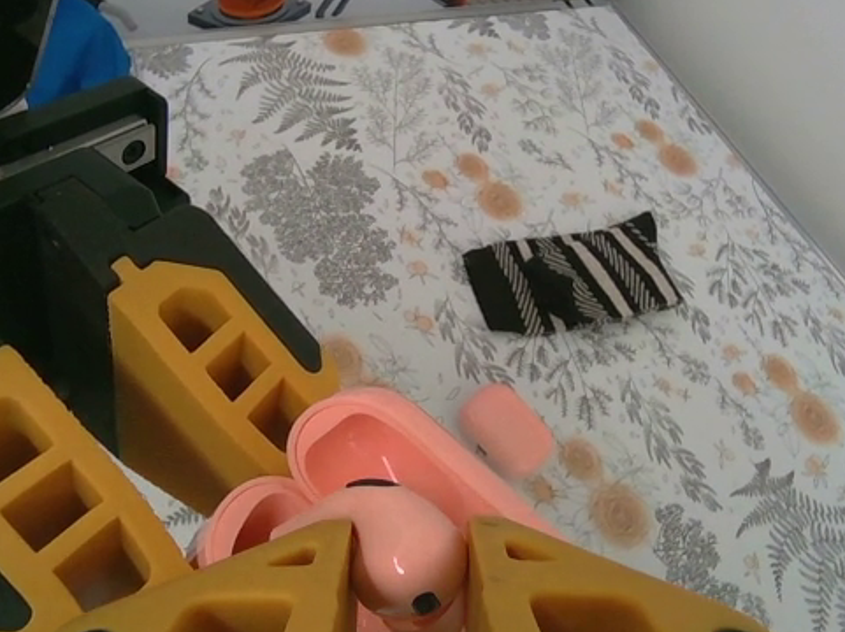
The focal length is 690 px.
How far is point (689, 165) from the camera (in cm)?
65.4
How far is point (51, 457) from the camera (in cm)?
9.8
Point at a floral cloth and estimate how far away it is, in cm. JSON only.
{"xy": [758, 453], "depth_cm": 49.3}
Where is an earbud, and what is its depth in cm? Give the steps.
Pixel: (410, 557)
Endpoints: (356, 594), (430, 502)
Apparent size = √((430 − 356)² + (594 − 502)²) = 118 px
Real size ≈ 1.4 cm
Distance from the camera = focal length × real size / apparent size = 690 × 1.4 / 118 = 8.2 cm
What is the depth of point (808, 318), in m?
0.578
